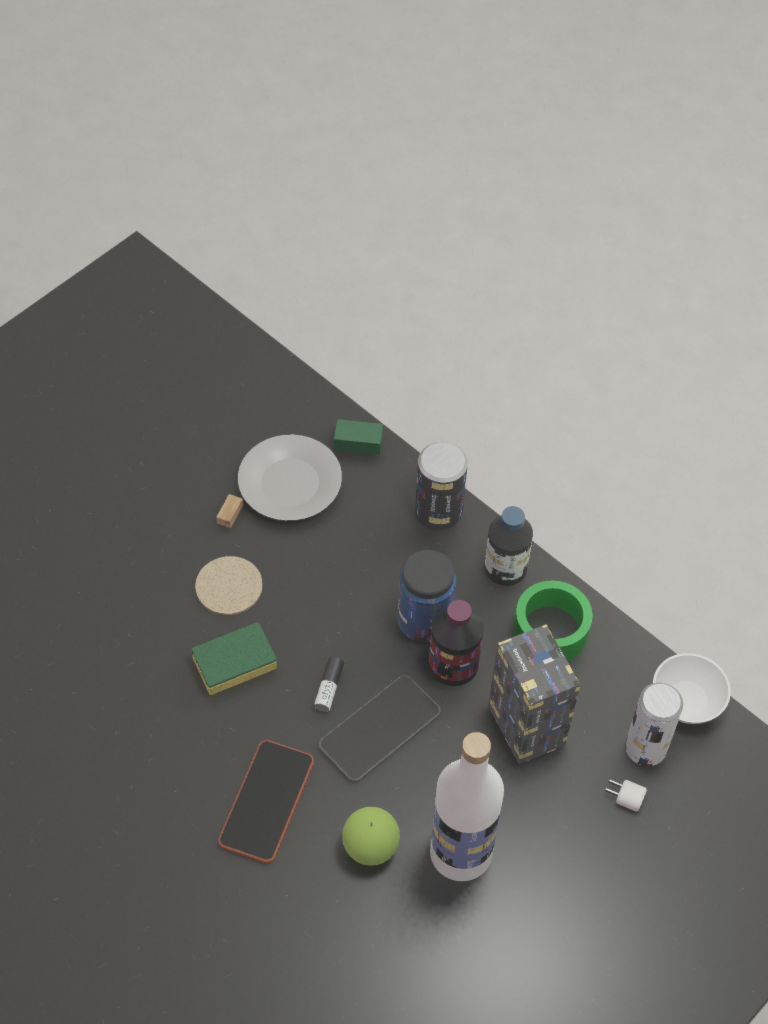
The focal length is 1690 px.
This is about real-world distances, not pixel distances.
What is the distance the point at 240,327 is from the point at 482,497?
35.42 inches

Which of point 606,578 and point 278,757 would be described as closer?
point 278,757

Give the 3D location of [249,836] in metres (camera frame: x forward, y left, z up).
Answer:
(2.065, 0.164, -0.396)

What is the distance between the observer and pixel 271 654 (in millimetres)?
2182

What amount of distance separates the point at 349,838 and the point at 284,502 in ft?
1.718

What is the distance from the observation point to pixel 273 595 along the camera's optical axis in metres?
2.262

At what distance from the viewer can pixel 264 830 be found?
6.789 feet

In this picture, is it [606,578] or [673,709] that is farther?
[606,578]

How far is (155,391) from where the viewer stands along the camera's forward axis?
244.5cm

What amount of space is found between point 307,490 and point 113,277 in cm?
49.3

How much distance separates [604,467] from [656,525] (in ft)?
0.532

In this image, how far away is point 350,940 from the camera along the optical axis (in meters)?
2.004

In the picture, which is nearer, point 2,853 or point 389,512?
point 2,853

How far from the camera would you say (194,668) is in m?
2.199

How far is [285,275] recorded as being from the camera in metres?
3.580

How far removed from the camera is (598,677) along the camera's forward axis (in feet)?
7.226

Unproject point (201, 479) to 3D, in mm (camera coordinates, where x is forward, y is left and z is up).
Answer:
(2362, 255, 45)
